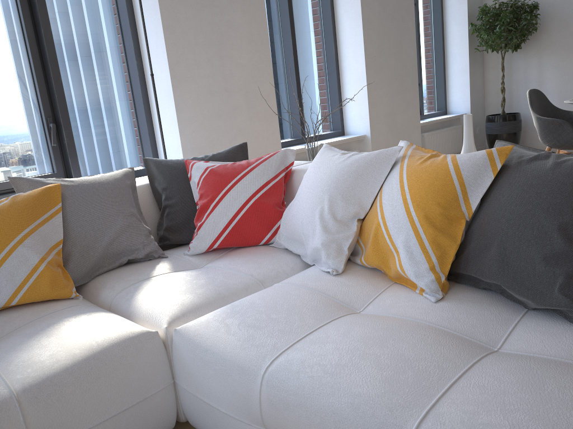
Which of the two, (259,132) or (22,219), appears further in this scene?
(259,132)

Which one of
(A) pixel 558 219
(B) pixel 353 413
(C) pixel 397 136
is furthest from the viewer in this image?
(C) pixel 397 136

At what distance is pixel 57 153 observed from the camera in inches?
134

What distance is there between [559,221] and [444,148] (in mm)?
5408

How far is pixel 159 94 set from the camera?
3.64 meters

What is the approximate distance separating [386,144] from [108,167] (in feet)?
9.81

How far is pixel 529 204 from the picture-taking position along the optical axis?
1313 millimetres

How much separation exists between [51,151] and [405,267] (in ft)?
9.16

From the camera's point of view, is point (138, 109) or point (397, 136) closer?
point (138, 109)

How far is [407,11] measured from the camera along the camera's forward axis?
549cm

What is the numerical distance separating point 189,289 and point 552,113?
13.8 ft

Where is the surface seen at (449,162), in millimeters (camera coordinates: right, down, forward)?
(501, -161, 1530)

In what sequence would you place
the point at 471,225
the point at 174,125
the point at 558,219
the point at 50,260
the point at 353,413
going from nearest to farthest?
1. the point at 353,413
2. the point at 558,219
3. the point at 471,225
4. the point at 50,260
5. the point at 174,125

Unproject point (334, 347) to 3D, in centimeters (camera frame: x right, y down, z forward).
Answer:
(12, 33, 123)

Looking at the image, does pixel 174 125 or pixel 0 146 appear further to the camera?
pixel 174 125

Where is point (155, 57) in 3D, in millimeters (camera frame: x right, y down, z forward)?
(-939, -1132, 3566)

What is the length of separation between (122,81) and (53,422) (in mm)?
2967

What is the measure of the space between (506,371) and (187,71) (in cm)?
312

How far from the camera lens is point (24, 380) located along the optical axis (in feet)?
4.21

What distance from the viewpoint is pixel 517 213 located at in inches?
52.3

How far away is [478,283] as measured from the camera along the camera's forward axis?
4.75 feet

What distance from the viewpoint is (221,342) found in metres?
1.37

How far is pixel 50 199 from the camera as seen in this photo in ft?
6.40
